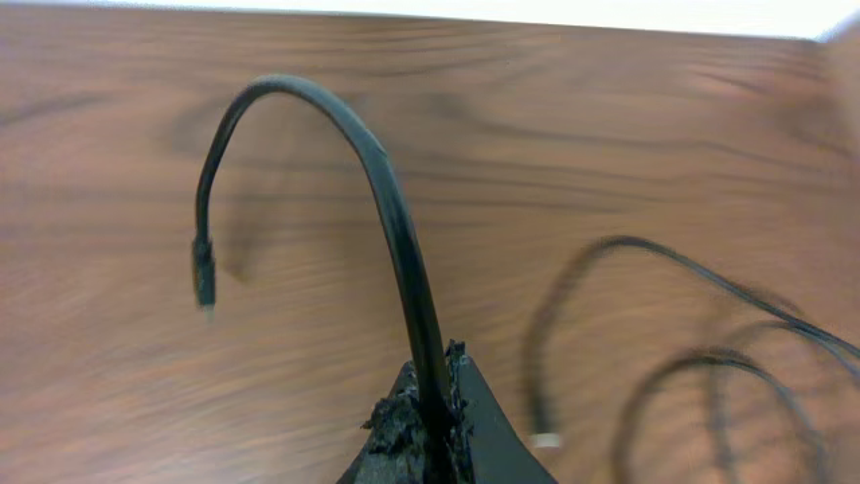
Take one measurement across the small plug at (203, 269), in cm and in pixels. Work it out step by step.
True size ≈ 3.8 cm
Edges: (203, 239), (203, 308)
Size in pixels = 308 − 239 = 69 px
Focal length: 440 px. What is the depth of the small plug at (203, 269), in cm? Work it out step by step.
Depth = focal length × true size ÷ size in pixels = 440 × 3.8 ÷ 69 = 24.2 cm
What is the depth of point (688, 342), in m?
0.305
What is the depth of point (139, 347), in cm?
22.1
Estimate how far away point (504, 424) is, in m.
0.067
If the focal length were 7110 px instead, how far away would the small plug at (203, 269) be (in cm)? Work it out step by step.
Depth = focal length × true size ÷ size in pixels = 7110 × 3.8 ÷ 69 = 391.6 cm
